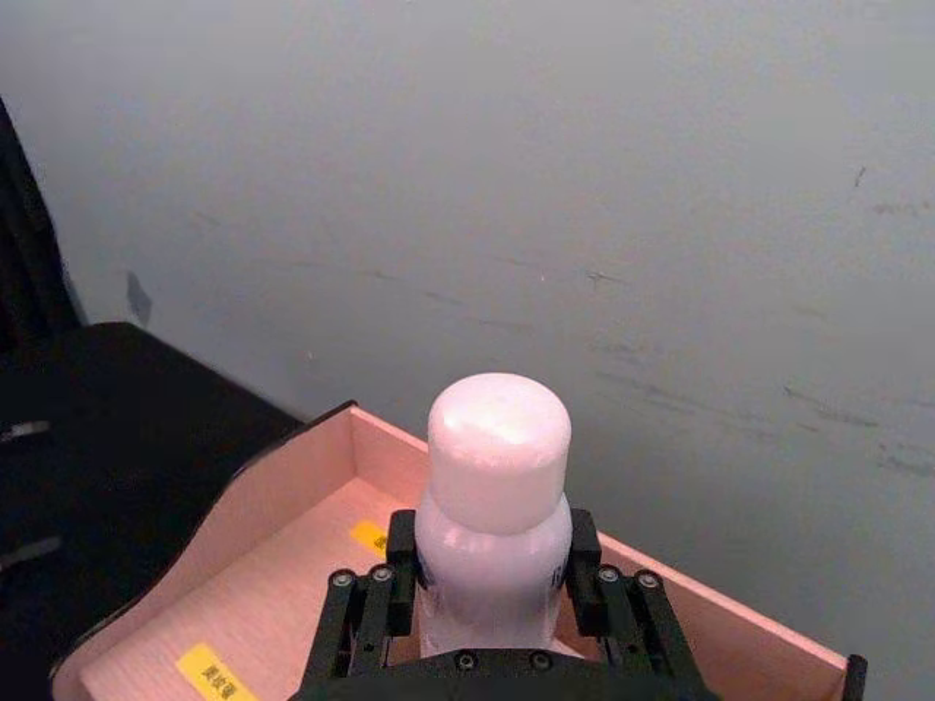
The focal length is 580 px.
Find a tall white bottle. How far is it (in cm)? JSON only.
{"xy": [491, 517], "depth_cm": 13.0}
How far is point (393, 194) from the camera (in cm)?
38.8
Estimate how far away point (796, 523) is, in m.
0.300
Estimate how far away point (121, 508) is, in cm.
46.9
